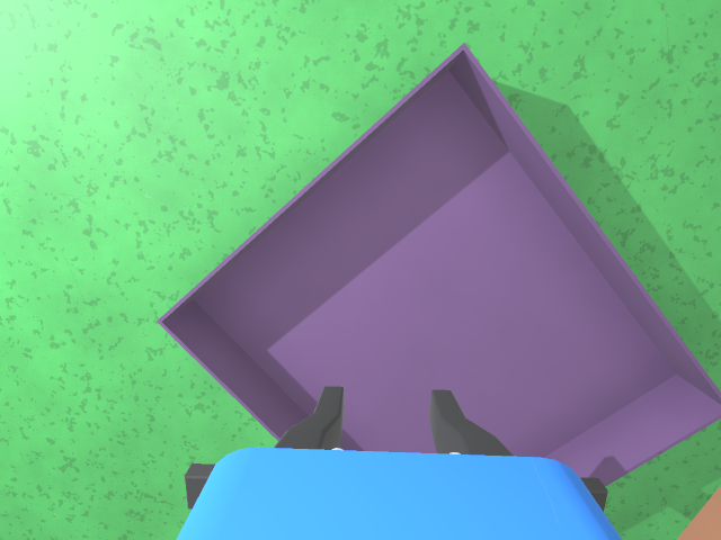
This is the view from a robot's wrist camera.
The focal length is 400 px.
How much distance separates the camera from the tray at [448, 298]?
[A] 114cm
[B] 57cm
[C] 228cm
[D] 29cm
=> D
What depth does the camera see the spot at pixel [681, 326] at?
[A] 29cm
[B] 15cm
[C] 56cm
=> A
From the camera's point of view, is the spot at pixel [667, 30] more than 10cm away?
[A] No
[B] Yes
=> B
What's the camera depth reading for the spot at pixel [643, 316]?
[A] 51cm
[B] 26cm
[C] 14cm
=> B
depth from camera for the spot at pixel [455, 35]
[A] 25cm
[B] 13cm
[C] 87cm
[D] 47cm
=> A
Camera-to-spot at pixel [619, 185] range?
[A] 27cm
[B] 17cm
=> A
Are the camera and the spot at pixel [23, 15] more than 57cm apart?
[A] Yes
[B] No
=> B
